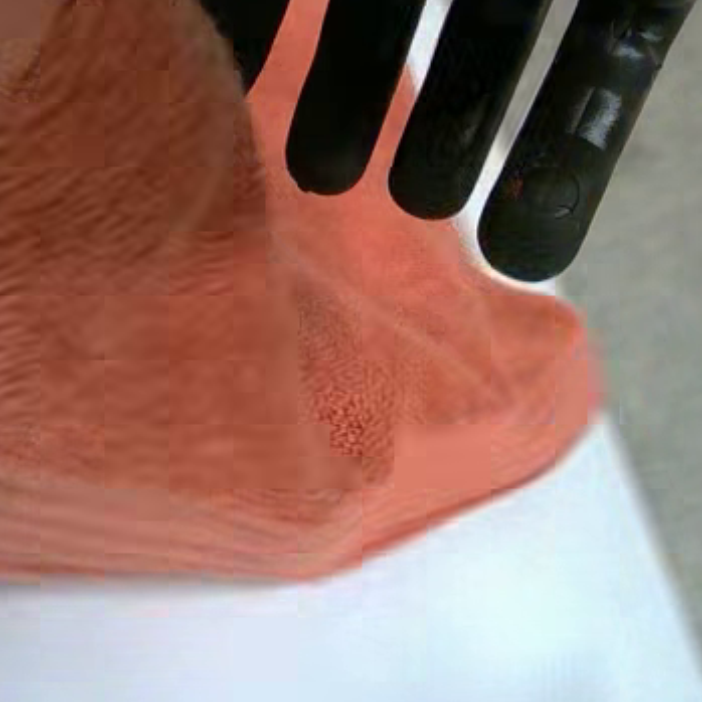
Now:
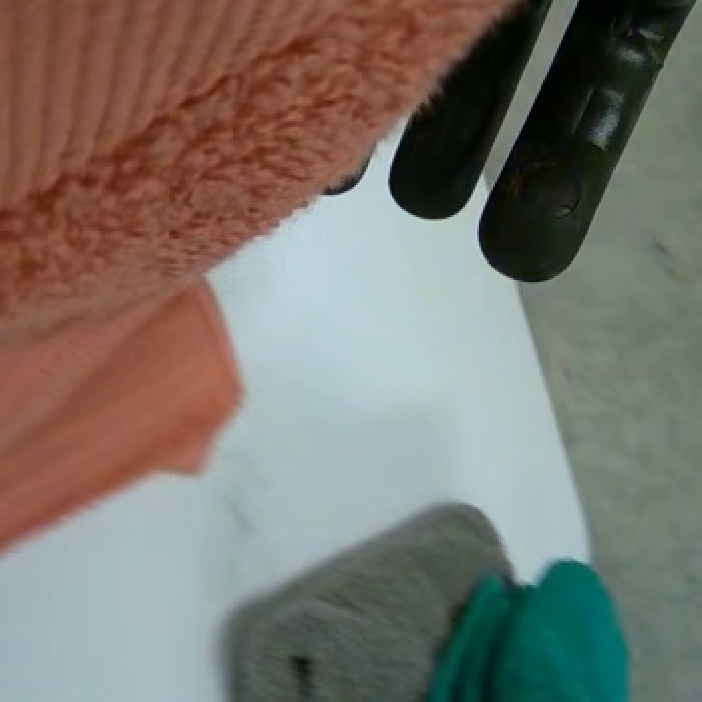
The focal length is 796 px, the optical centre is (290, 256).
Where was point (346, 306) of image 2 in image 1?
[480, 547]
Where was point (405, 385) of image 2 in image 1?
[550, 638]
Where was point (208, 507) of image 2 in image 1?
out of view
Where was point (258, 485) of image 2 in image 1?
out of view
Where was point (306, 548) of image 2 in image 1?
out of view
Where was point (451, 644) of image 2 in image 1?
out of view
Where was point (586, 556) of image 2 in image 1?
out of view
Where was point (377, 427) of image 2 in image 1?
out of view
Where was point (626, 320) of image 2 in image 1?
out of view
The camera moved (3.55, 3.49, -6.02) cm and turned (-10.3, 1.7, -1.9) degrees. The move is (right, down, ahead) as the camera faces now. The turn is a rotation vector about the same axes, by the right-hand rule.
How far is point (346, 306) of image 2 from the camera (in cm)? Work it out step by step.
Match in image 1: (480, 547)
Lens distortion: small
With the camera's turn undone = (480, 547) rotated by (10.3, -1.7, 1.9) degrees = (440, 397)
Parallax in x = 440 - 346 = 94 px
Pixels from centre = 440 - 290 = 150 px
Depth = (focal length · move right - pixels from centre · move ahead) / parallax = (796 · 3.55 - 150 · (-6.02)) / 94 = (2825.8 - (-903)) / 94 = 3728.8 / 94 = 39.7 cm
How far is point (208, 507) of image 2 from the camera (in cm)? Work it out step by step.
Match in image 1: out of view, so can't triangulate
Estimated depth ≈ 28.2 cm
